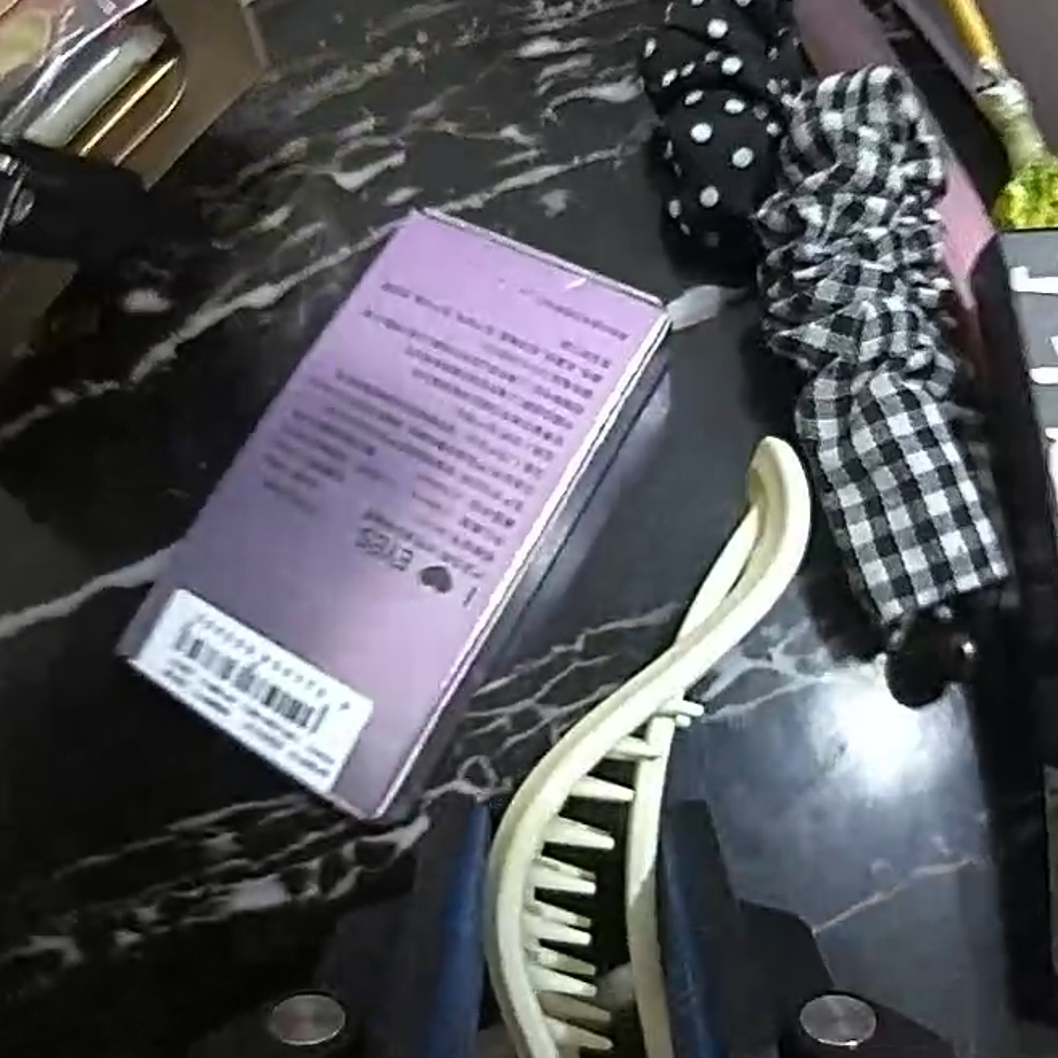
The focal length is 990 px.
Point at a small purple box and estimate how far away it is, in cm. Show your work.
Pixel: (329, 611)
Edge pixels: (246, 746), (549, 257)
Apparent size = √((549 − 246)² + (746 − 257)²) = 575 px
Actual size ≈ 8.9 cm
Distance from the camera = focal length × actual size ÷ apparent size = 990 × 8.9 ÷ 575 = 15.3 cm
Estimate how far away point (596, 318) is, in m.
0.152
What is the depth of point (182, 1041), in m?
0.140
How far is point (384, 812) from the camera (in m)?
0.135
